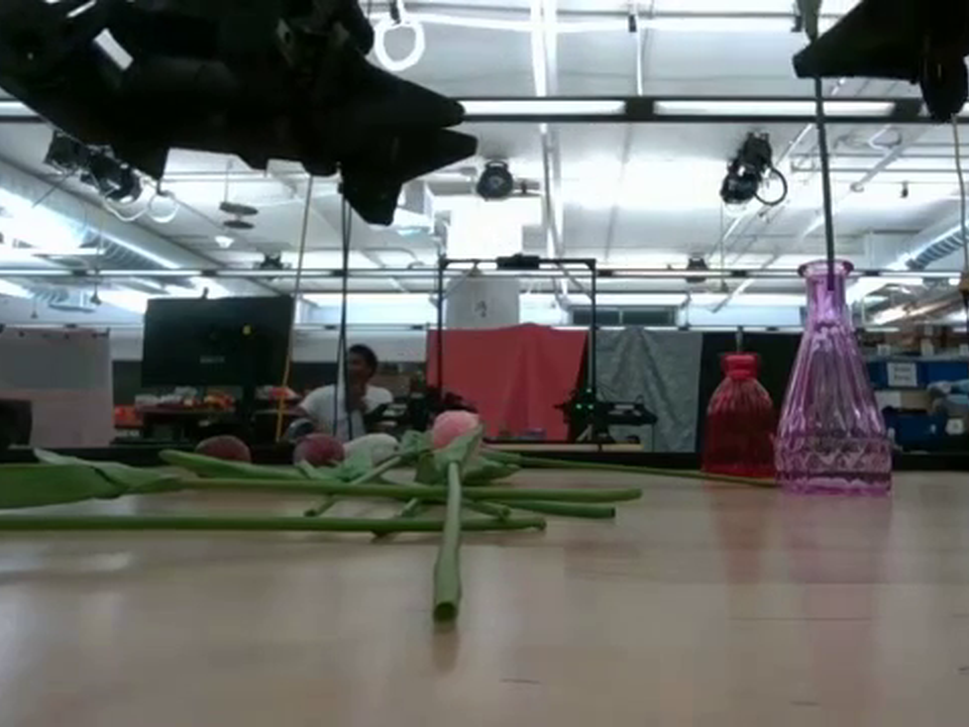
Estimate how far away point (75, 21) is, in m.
0.373
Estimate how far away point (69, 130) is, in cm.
41.2
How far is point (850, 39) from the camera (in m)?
0.427
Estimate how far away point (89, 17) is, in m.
0.374
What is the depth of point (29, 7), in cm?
37.8
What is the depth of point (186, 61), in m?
0.387
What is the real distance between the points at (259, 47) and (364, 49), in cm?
14.4
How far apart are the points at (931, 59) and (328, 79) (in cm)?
40.2
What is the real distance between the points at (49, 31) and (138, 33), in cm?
4.6
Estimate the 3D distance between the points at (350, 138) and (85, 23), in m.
0.166
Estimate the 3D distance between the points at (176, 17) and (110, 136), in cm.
8.2
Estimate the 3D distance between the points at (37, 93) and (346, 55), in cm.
18.4
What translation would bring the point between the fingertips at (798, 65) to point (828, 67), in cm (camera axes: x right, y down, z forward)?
1.5, 0.8, -1.4
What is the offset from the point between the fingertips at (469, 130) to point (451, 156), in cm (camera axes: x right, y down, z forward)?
-1.3, 1.1, 1.5
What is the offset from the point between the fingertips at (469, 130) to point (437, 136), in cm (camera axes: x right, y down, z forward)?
-2.3, -0.4, 2.1
